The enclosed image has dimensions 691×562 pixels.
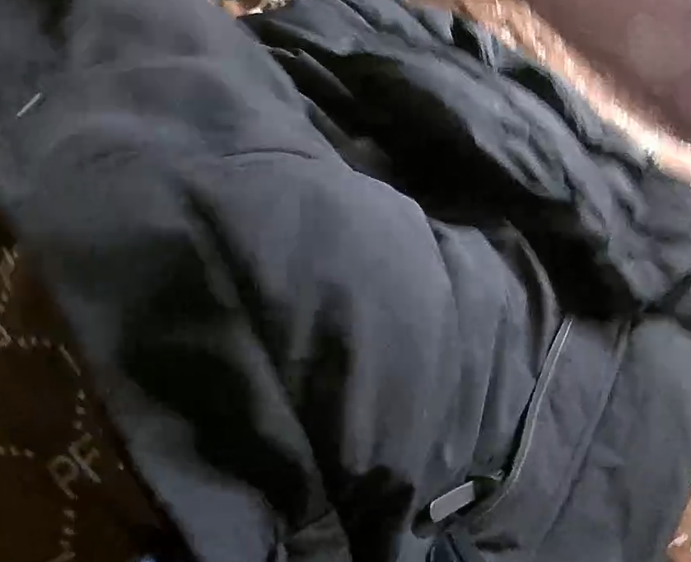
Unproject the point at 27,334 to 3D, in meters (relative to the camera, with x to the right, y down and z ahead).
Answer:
(-0.167, 0.020, 0.230)

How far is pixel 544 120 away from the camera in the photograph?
319 mm

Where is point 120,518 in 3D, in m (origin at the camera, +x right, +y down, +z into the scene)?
(-0.094, 0.095, 0.178)

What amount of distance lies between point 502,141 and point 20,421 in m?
0.29

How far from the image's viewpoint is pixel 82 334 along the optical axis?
0.10 metres

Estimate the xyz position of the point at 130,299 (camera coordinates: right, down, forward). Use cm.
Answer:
(-4.7, 0.3, 10.5)

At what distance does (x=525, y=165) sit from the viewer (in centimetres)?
26.8

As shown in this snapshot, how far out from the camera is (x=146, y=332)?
105 millimetres

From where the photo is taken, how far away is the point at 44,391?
0.691 feet

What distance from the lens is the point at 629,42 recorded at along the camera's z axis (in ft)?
3.31

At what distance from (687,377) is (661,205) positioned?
235 millimetres

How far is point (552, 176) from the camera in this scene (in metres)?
0.27

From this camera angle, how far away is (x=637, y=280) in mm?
282

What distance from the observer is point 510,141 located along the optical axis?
0.28m

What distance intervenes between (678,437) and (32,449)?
31.3 centimetres

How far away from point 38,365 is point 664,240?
1.431ft
